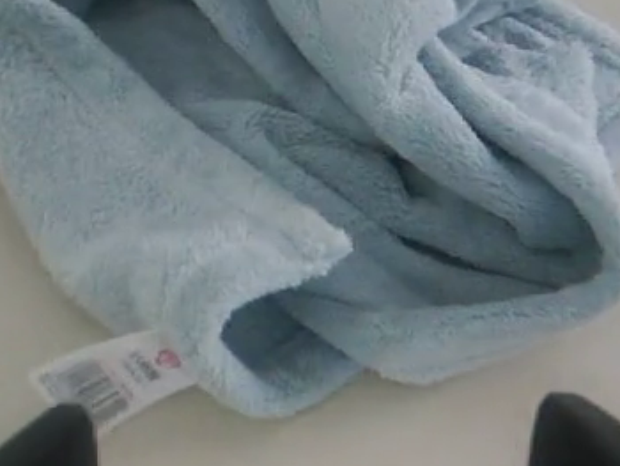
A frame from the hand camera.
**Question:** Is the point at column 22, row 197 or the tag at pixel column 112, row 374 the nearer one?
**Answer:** tag at pixel column 112, row 374

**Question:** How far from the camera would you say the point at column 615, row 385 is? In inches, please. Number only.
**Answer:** 11.0

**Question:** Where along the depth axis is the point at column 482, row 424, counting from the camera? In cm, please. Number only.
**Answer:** 26.9

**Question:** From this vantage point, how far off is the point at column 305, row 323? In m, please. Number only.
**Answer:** 0.288

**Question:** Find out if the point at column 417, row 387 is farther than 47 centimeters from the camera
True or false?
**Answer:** False

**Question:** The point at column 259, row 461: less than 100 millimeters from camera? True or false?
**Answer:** False

